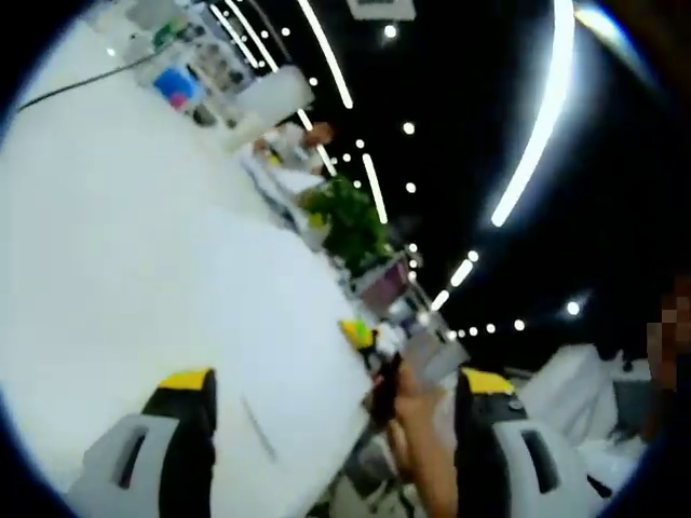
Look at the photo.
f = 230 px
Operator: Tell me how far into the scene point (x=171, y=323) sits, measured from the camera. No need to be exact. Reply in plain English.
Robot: Point (x=171, y=323) sits about 11 cm away.
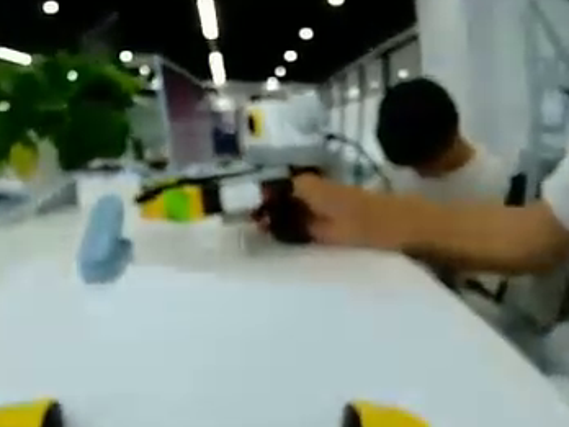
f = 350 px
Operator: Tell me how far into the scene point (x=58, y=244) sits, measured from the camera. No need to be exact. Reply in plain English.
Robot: Point (x=58, y=244) sits about 29 cm away.
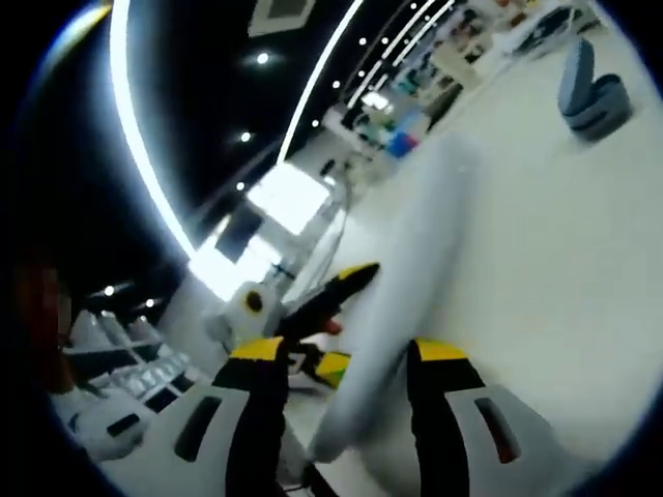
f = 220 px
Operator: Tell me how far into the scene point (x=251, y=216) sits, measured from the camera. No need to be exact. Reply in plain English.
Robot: Point (x=251, y=216) sits about 211 cm away.
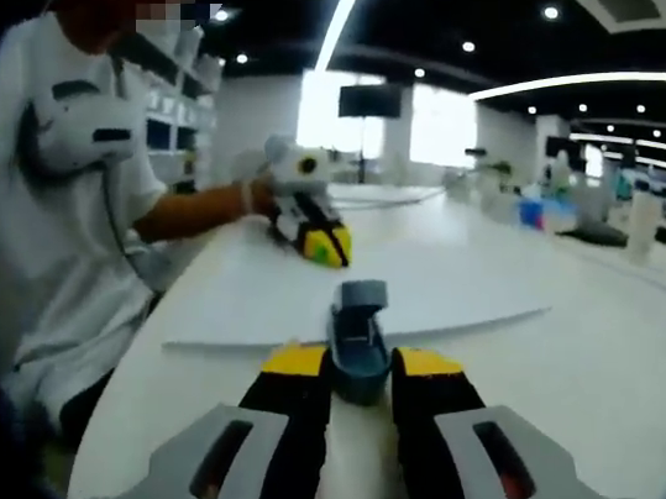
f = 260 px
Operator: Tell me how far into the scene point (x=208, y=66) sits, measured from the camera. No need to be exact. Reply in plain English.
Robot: Point (x=208, y=66) sits about 262 cm away.
